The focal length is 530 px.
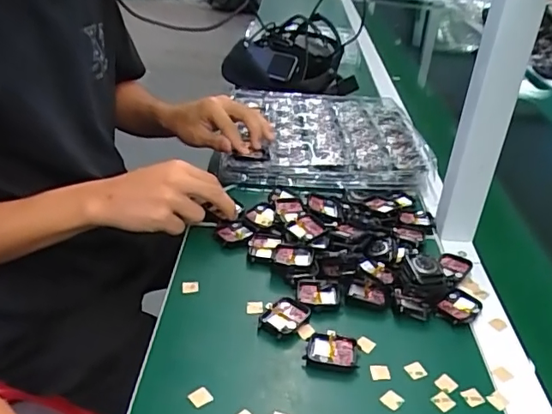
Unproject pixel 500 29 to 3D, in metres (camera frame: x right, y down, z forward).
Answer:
(0.211, -0.167, 0.486)

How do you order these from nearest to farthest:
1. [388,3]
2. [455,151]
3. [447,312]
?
[447,312] < [455,151] < [388,3]

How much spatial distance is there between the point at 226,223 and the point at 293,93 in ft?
1.188

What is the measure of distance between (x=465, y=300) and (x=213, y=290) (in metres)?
0.256

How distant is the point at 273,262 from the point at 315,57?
25.33 inches

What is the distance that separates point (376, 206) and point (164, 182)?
263 mm

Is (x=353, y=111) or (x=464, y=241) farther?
(x=353, y=111)

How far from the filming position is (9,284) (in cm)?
69.6

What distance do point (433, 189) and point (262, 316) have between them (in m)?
0.345

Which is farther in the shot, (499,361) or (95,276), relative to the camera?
(95,276)

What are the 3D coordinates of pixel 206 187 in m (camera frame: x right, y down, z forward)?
(-0.078, -0.022, 0.596)

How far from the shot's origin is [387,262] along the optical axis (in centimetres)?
56.4

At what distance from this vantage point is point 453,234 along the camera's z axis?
619 millimetres

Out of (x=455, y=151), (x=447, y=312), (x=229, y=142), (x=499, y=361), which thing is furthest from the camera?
(x=229, y=142)

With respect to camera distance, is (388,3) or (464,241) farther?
(388,3)

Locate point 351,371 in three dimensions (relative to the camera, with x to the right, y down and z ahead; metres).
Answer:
(0.066, 0.143, 0.451)

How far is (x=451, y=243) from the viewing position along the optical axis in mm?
621

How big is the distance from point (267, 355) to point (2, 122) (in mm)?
383

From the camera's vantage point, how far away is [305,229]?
23.36 inches

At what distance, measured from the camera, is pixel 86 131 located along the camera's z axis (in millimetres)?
698

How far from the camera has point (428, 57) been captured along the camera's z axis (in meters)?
2.620

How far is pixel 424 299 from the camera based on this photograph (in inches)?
20.23

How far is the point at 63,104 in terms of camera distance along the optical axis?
649mm
